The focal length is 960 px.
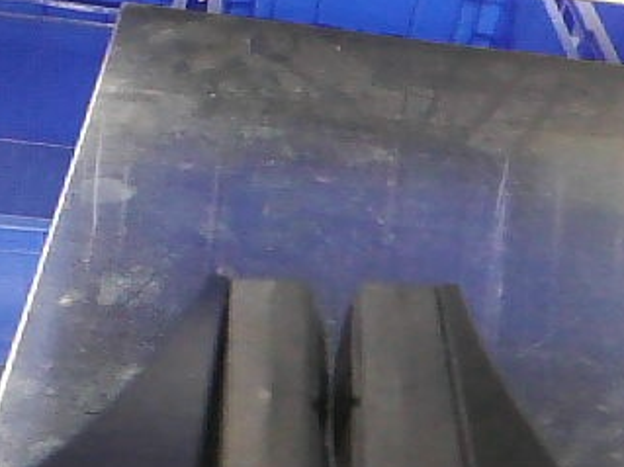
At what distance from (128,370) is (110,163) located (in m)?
0.12

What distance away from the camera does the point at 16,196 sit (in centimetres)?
104.8

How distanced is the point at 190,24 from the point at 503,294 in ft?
0.80

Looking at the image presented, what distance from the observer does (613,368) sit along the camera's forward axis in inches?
15.39

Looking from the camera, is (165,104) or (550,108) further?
(550,108)

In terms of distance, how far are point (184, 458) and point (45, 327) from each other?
0.29 meters

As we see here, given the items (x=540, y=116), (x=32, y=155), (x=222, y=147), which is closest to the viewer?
(x=222, y=147)

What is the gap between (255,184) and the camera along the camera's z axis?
44.4 cm

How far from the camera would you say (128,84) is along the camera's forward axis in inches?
19.18

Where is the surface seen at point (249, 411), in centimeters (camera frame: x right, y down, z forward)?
(-0.6, 1.7, 9.6)

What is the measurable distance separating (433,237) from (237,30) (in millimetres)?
186

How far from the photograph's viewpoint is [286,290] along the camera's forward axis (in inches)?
4.45

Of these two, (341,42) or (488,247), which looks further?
(341,42)

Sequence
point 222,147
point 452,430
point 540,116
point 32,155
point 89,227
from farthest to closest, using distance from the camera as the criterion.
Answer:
point 32,155 → point 540,116 → point 222,147 → point 89,227 → point 452,430

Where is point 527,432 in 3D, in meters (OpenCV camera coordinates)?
(0.020, 0.018, 0.091)

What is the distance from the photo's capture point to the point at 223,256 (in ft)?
1.32

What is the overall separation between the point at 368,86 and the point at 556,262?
14.9cm

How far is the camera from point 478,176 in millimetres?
475

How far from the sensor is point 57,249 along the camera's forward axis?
393mm

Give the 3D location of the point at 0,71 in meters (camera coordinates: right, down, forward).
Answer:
(-0.342, -0.178, 1.051)

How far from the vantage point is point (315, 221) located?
1.414 feet
